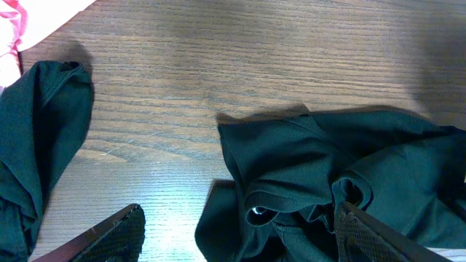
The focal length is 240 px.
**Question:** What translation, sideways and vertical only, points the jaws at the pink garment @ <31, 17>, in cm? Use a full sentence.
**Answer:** To center the pink garment @ <31, 17> on the tool axis, the gripper moves 20.6 cm left and 7.1 cm up.

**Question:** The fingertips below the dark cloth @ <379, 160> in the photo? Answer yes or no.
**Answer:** Yes.

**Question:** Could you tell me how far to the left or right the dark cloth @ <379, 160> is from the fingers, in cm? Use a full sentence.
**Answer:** To line the gripper up with the dark cloth @ <379, 160>, it needs to move 15.8 cm right.

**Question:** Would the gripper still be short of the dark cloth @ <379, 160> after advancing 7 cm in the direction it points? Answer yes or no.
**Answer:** Yes.

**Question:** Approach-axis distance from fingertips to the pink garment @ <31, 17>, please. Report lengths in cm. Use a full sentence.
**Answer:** The forward distance from the fingertips along the tool axis to the pink garment @ <31, 17> is 19.3 cm.

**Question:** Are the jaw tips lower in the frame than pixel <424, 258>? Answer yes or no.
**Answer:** No.

